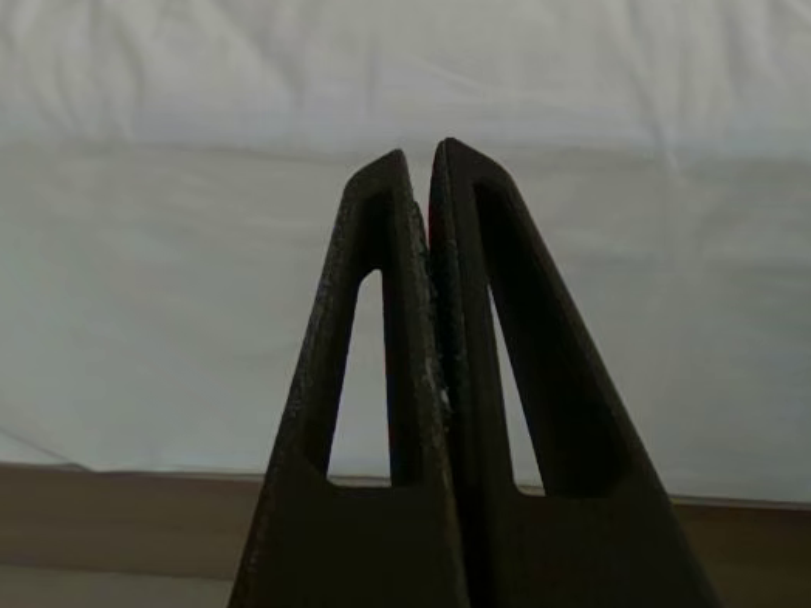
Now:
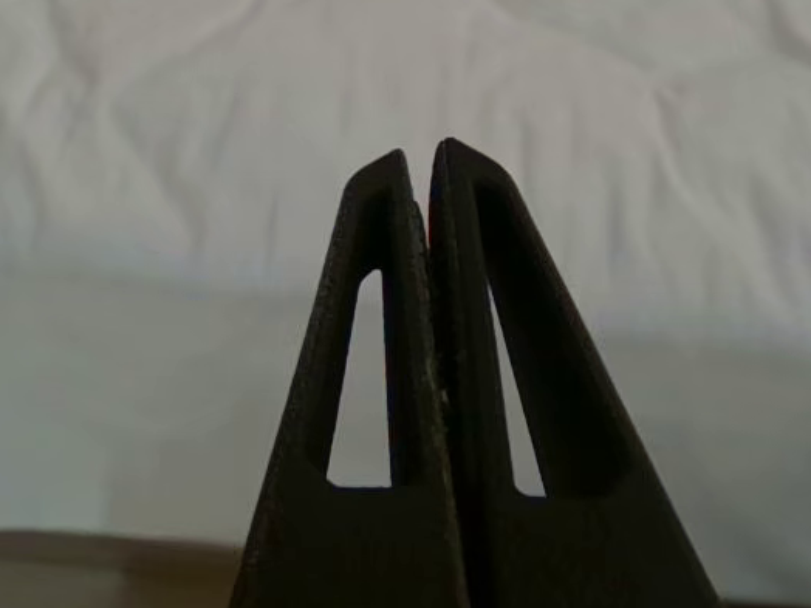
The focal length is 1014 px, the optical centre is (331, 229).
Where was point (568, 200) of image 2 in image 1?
[680, 28]
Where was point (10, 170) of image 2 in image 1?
[108, 46]
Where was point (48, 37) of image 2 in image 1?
out of view
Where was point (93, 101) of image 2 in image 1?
out of view
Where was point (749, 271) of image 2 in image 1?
out of view
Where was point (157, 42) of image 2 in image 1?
out of view
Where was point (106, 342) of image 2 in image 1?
[211, 225]
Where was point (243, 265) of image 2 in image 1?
[345, 117]
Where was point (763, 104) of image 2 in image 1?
out of view
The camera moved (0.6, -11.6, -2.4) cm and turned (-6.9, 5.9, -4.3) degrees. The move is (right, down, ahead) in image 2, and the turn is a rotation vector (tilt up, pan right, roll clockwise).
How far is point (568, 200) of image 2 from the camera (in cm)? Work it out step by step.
In image 1: (680, 28)
Lens distortion: small
Corrected for the turn = (680, 28) rotated by (6.9, -5.9, 4.3) degrees = (594, -71)
Shift in y = -71 - 200 = -271 px
Pixels from centre = -71 - 229 = -300 px
Depth = (focal length · move down - pixels from centre · move ahead) / shift = (1014 · (-11.6) - (-300) · (-2.4)) / (-271) = (-11762.4 - 720) / (-271) = -12482.4 / (-271) = 46.1 cm
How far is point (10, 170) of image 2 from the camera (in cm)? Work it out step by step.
In image 1: (108, 46)
Lens distortion: small
Corrected for the turn = (108, 46) rotated by (6.9, -5.9, 4.3) degrees = (7, -112)
Shift in y = -112 - 170 = -282 px
Pixels from centre = -112 - 229 = -341 px
Depth = (focal length · move down - pixels from centre · move ahead) / shift = (1014 · (-11.6) - (-341) · (-2.4)) / (-282) = (-11762.4 - 818.4) / (-282) = -12580.8 / (-282) = 44.6 cm
